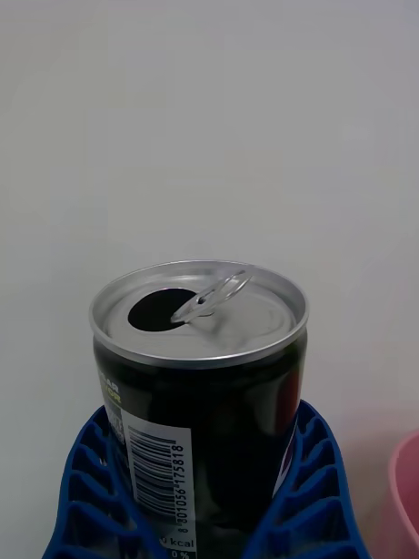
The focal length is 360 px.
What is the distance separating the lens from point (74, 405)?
8.19 inches

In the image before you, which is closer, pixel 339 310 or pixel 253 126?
pixel 253 126

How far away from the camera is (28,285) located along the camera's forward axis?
0.190 meters

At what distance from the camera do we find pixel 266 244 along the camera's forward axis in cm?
21.3

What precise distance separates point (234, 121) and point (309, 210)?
0.221 ft

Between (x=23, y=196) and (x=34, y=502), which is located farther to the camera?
(x=34, y=502)

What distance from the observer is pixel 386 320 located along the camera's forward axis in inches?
9.41

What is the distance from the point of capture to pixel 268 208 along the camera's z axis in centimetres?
20.9

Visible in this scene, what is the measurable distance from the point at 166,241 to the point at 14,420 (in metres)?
0.136

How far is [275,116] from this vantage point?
20.1cm

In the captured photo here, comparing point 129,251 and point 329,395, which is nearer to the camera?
point 129,251

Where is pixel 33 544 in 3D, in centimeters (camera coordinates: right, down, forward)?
(-11.9, 17.9, 23.6)

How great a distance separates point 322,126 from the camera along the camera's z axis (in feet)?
0.679

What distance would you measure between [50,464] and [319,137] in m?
0.256

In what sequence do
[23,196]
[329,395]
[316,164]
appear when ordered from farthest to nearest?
1. [329,395]
2. [316,164]
3. [23,196]

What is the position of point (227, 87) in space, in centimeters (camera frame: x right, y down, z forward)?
(1.0, -10.3, 19.3)

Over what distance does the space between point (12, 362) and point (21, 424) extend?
1.58 inches

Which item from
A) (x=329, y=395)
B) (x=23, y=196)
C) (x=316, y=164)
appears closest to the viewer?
(x=23, y=196)

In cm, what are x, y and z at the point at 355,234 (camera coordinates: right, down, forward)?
(9.1, -2.8, 22.3)

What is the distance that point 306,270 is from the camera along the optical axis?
0.724ft

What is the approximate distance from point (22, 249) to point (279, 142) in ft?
0.500

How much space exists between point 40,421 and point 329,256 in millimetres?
200

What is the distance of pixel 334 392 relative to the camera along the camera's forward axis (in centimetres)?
24.9
